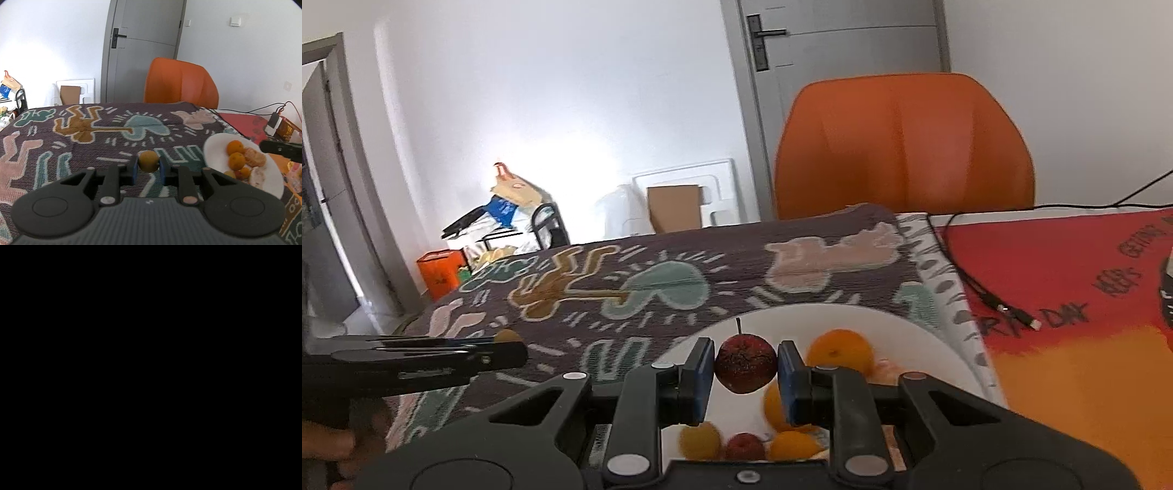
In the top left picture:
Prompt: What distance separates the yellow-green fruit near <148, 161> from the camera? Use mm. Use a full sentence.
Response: In this image, the depth of the yellow-green fruit near <148, 161> is roughly 130 millimetres.

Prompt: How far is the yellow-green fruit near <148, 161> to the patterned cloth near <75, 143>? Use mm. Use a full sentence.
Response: Going straight from the yellow-green fruit near <148, 161> to the patterned cloth near <75, 143> covers 184 millimetres.

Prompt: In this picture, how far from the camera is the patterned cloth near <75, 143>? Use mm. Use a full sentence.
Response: The distance from the camera to the patterned cloth near <75, 143> is 246 millimetres.

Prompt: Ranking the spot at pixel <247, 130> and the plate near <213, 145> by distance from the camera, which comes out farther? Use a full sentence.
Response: Of the spot at pixel <247, 130> and the plate near <213, 145>, the one with the larger depth is the spot at pixel <247, 130>.

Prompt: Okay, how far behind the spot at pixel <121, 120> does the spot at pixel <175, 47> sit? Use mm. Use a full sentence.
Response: The range offset of the spot at pixel <175, 47> beyond the spot at pixel <121, 120> is 1182 millimetres.

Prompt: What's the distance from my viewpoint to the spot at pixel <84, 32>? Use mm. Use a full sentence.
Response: The picture puts the spot at pixel <84, 32> at a depth of 1118 millimetres.

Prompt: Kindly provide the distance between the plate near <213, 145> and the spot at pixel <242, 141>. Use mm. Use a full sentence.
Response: The spot at pixel <242, 141> lies at a distance from the plate near <213, 145> of about 102 millimetres.

